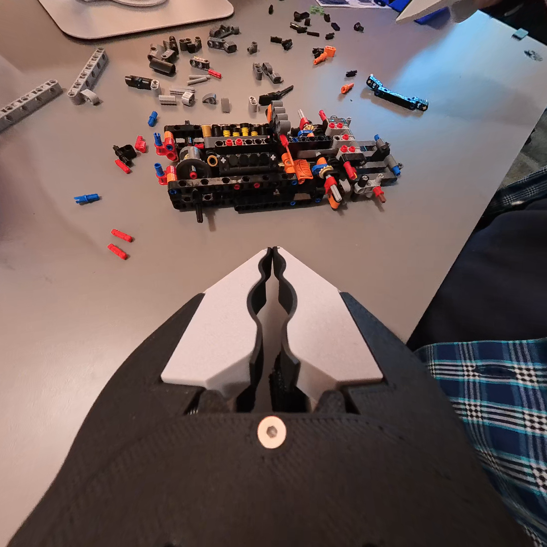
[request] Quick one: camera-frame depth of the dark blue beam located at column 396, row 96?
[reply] Approx. 29 centimeters
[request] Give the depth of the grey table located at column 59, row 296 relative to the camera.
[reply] Approx. 16 centimeters
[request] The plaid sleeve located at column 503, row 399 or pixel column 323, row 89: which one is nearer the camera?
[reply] The plaid sleeve located at column 503, row 399
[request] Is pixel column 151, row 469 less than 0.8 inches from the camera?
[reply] No
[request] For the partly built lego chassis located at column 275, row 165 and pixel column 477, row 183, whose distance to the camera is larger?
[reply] Pixel column 477, row 183
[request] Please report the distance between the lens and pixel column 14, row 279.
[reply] Approx. 16 centimeters
